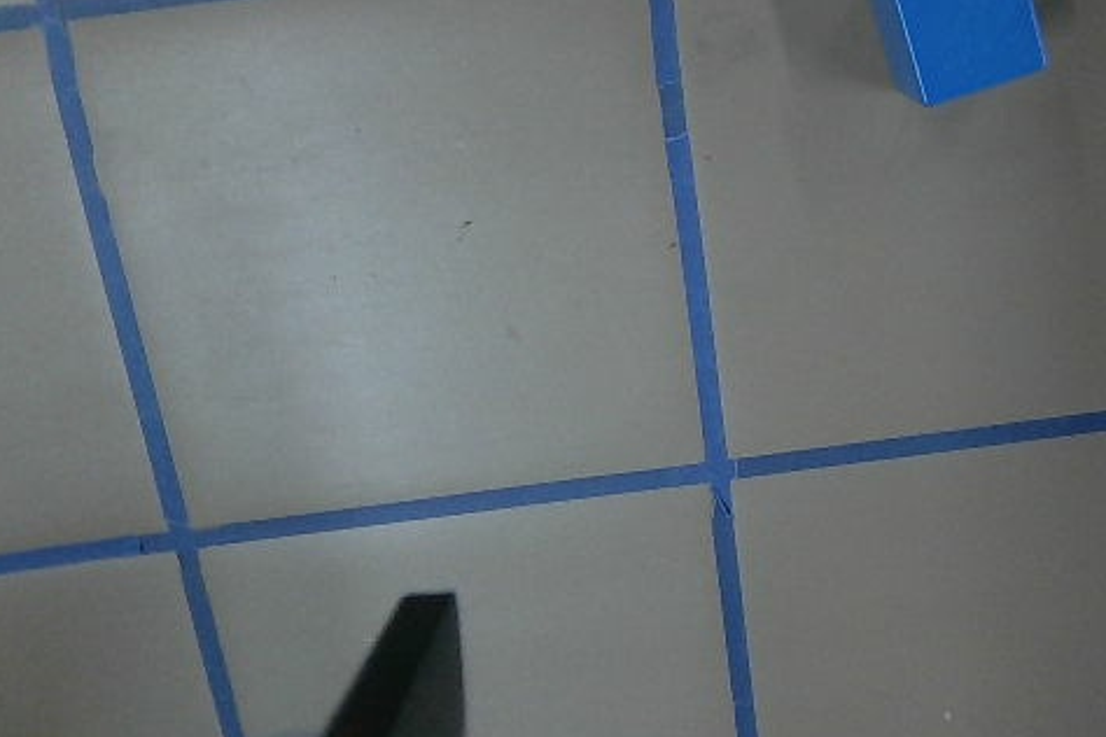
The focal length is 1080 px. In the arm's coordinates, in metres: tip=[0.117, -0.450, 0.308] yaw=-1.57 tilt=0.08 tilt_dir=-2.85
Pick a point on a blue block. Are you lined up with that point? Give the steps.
Blue block: pixel (960, 26)
Going straight down, the gripper lands at: (715, 230)
Offset right in the image ≈ 0.090 m
Offset up in the image ≈ 0.086 m
Image right, in the arm's axes = (cos(yaw), sin(yaw)) = (cos(-1.57), sin(-1.57)) = (0.001, -1.000)
Image up, in the arm's axes = (-sin(yaw), cos(yaw)) = (1.000, 0.001)
Move = offset right · image right + offset up · image up = 0.090 · (0.001, -1.000) + 0.086 · (1.000, 0.001) = (0.086, -0.090) m
New position = tip + move = (0.117, -0.450) + (0.086, -0.090) = (0.203, -0.540) m
Distance to move = √(0.086² + (-0.090)²) = 0.124 m
Lined up (within 0.02 m)? 0.124 ≥ 0.02, so no
